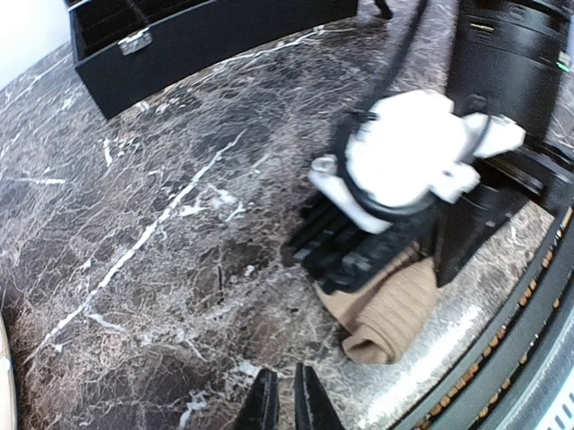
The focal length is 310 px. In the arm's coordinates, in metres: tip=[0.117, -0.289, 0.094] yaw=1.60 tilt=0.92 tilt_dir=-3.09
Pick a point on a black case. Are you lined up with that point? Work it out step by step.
Black case: pixel (186, 35)
Spot straight below the gripper: (289, 374)
Offset right in the image ≈ -0.094 m
Offset up in the image ≈ 0.288 m
Image right, in the arm's axes = (cos(yaw), sin(yaw)) = (cos(1.60), sin(1.60)) = (-0.029, 1.000)
Image up, in the arm's axes = (-sin(yaw), cos(yaw)) = (-1.000, -0.029)
Move = offset right * image right + offset up * image up = -0.094 * (-0.029, 1.000) + 0.288 * (-1.000, -0.029) = (-0.285, -0.102) m
Goal = tip + move = (0.117, -0.289) + (-0.285, -0.102) = (-0.168, -0.391) m
Length of the move = sqrt((-0.285)^2 + (-0.102)^2) = 0.303 m
Lined up (within 0.02 m)? 0.303 >= 0.02, so no
